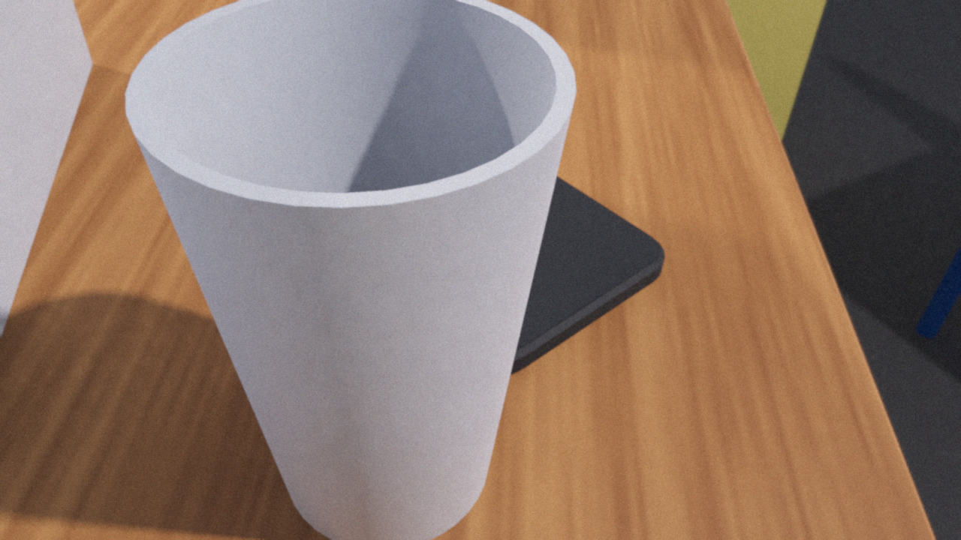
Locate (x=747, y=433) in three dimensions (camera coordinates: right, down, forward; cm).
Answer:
(6.7, 4.1, 20.7)

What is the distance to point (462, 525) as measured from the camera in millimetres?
186

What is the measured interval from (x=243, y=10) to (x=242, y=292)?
2.16 inches

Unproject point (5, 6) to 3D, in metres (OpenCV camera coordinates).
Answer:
(-0.144, -0.080, 0.251)

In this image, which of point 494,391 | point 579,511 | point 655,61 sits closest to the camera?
point 494,391

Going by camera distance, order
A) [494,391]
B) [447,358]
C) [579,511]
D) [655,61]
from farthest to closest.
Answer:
[655,61], [579,511], [494,391], [447,358]

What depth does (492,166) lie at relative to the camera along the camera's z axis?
11.2 centimetres

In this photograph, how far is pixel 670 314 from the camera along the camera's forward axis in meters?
0.24

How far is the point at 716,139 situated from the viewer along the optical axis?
306mm

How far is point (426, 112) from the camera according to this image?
6.55 inches

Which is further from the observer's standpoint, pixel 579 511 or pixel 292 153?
pixel 579 511

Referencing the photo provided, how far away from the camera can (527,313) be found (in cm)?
22.5

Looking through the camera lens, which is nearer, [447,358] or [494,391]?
[447,358]

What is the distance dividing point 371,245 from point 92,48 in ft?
0.96

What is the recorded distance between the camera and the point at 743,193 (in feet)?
0.93

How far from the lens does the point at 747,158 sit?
298 millimetres

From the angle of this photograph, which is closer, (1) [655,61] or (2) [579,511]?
(2) [579,511]

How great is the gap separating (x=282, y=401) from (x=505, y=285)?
44mm

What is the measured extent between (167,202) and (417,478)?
7.2 centimetres

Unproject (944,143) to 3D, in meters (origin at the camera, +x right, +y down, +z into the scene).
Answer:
(0.899, -0.245, 1.607)

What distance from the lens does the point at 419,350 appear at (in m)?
0.13

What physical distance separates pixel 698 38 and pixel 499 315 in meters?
0.27

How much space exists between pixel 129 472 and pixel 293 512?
4.1 centimetres
